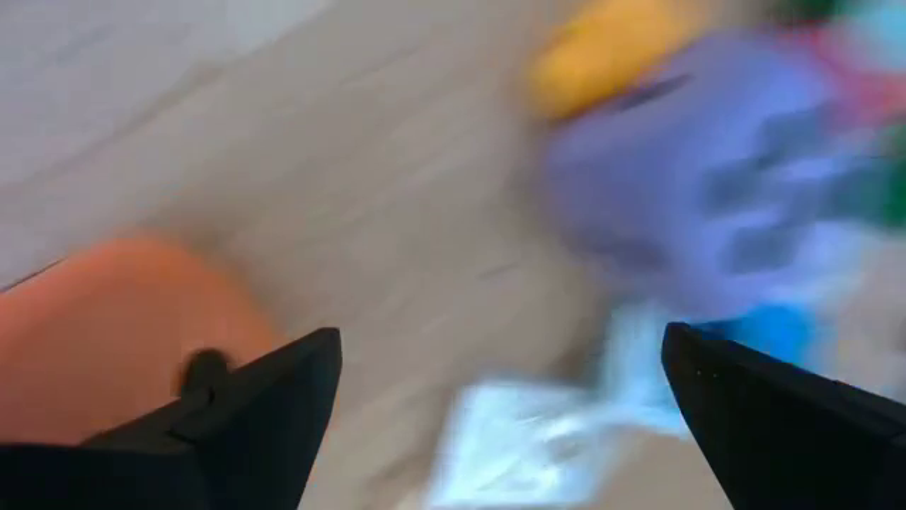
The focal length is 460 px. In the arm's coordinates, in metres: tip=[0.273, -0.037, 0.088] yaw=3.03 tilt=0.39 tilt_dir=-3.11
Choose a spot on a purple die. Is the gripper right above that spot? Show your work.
Purple die: at (697, 170)
Going straight down, the gripper lands at: (399, 246)
Gap right in the picture ≈ 0.067 m
Gap up in the picture ≈ 0.036 m
Picture right, in the arm's axes = (cos(yaw), sin(yaw)) = (cos(3.03), sin(3.03)) = (-0.994, 0.111)
Picture up, in the arm's axes = (-sin(yaw), cos(yaw)) = (-0.111, -0.994)
Move = gap right · picture right + gap up · picture up = 0.067 · (-0.994, 0.111) + 0.036 · (-0.111, -0.994) = (-0.071, -0.028) m
New position = tip + move = (0.273, -0.037) + (-0.071, -0.028) = (0.202, -0.065) m
Distance to move = √((-0.071)² + (-0.028)²) = 0.076 m
Lined up (within 0.02 m)? 0.076 ≥ 0.02, so no
